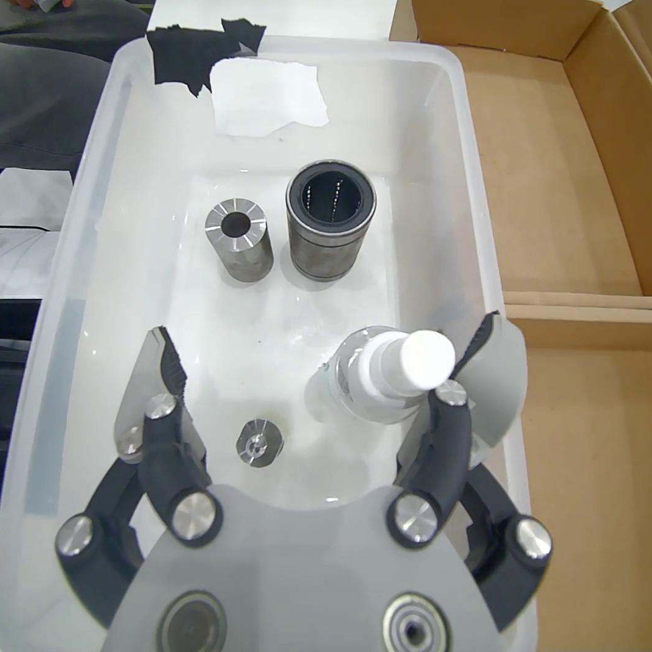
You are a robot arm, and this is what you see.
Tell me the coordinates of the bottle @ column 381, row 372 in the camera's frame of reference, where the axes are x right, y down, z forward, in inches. (0.7, 0.7, 3.5)
